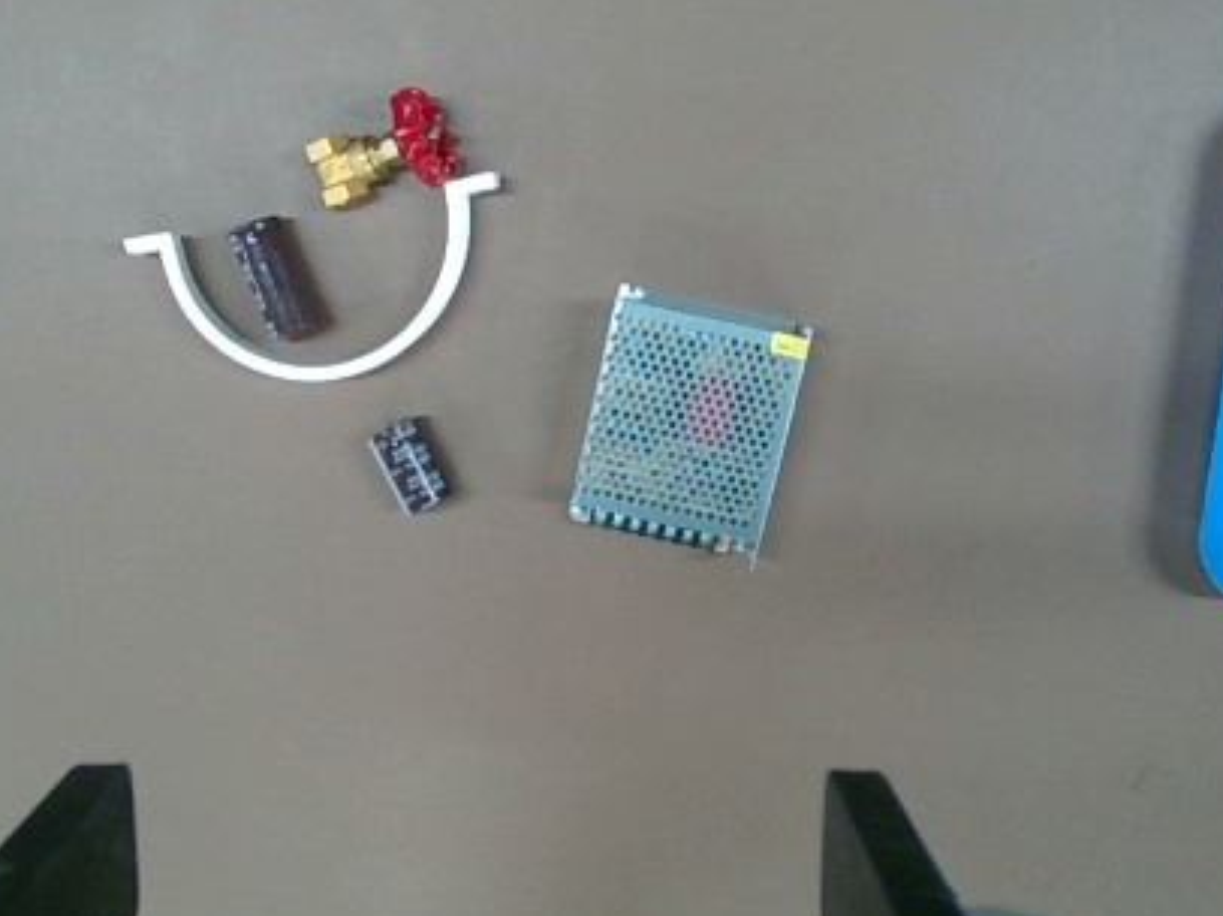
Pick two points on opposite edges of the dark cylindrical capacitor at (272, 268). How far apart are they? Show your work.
True size ≈ 6.4 cm
Edges: (253, 220), (300, 334)
Apparent size = √((300 − 253)² + (334 − 220)²) = 123 px
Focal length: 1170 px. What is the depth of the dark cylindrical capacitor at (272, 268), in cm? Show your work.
Depth = focal length × true size / apparent size = 1170 × 6.4 / 123 = 60.9 cm
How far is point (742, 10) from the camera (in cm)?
60.6
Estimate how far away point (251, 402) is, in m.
0.64
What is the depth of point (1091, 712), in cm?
65.0
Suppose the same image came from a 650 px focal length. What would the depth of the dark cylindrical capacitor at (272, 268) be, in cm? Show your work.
Depth = focal length × true size / apparent size = 650 × 6.4 / 123 = 33.8 cm
